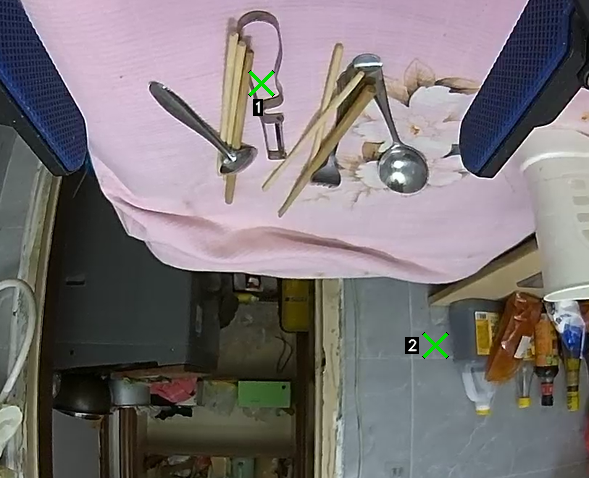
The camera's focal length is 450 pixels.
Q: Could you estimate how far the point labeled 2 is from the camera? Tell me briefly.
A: 96.4 cm.
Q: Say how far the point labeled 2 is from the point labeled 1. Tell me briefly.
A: About 83.6 cm.
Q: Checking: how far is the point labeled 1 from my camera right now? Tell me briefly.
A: 28.2 cm from the camera.
